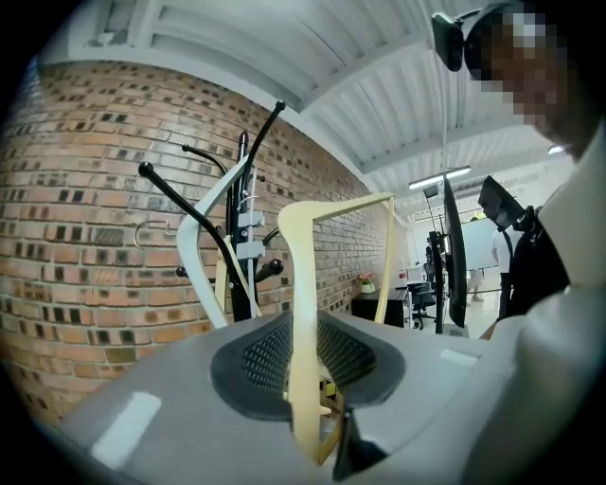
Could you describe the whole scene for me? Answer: A wide-angle camera looks across a grey surface toward a pale yellow hanger and a black stand with curved arms, with a brick wall behind them. A person whose face is pixelated leans in on the right. Farther back there are monitors, a chair and other people in a bright room with a white ceiling.
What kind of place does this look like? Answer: It looks like an indoor office or workspace with an exposed brick wall and a white ceiling.
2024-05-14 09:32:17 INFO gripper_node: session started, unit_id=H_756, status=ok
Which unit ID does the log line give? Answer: H_756
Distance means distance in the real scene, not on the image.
How far do you reckon the spot at column 316, row 181 is from the spot at column 376, row 165? Reply in plain English. Answer: It comes to 176.2 centimeters.
Determine the distance from the spot at column 301, row 155 to the spot at column 375, row 230. Reply in plain English. Answer: I'd say 155.8 centimeters.
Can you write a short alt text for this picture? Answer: A fisheye view of clothes hangers near a black stand with curved arms, beside a brick wall in a bright workspace.
Is the spot at column 301, row 155 further away from the camera than the coat rack at column 242, row 236? Answer: yes
How far is it from the coat rack at column 242, row 236 over to the spot at column 335, row 302? Reply in plain English. Answer: 89.5 centimeters or so.
